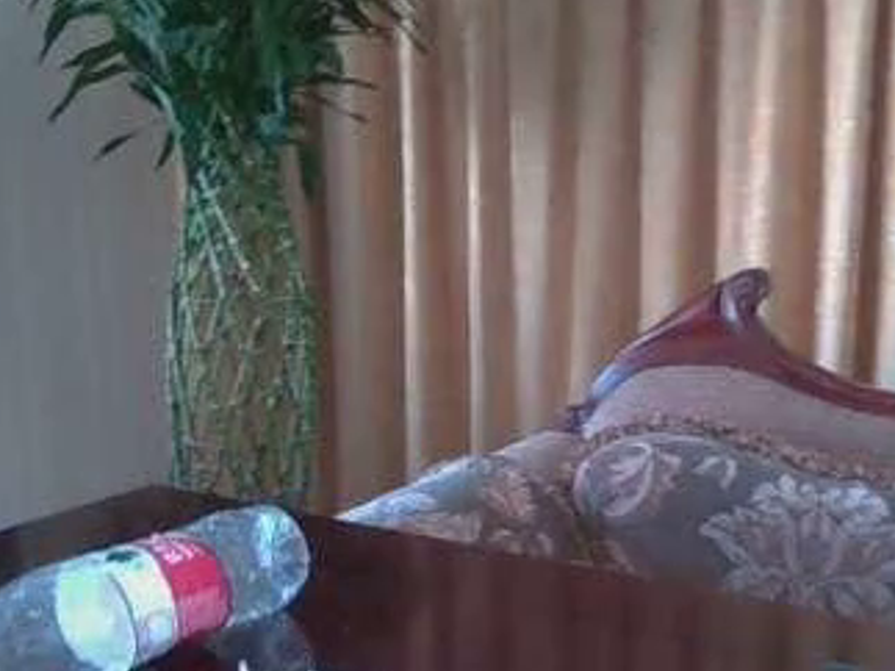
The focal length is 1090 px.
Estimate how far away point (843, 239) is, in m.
2.231
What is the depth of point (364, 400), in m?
2.923
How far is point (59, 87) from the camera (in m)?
2.653
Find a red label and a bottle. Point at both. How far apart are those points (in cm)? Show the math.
Red label: pixel (189, 567), depth: about 53.6 cm
Bottle: pixel (67, 628), depth: about 49.1 cm
Gap across the image: about 4.8 cm
Depth gap = 53.6 - 49.1 = 4.5 cm
Total distance = sqrt(gap across the image^2 + depth gap^2) = sqrt(4.8^2 + 4.5^2) = 6.6 cm
